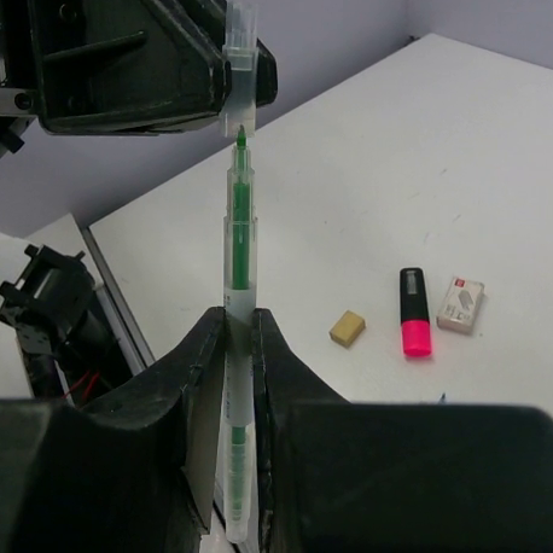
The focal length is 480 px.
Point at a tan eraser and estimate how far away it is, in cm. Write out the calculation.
Pixel: (349, 326)
Edges: (337, 342), (358, 315)
Span in the image = √((358 - 337)² + (342 - 315)²) = 34 px
True span ≈ 3.5 cm
Depth = focal length · true span / span in the image = 480 · 3.5 / 34 = 49.4 cm
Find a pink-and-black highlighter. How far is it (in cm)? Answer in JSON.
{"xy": [413, 306], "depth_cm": 47.2}
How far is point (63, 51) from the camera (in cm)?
15.9
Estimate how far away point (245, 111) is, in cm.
12.9
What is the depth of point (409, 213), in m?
0.58
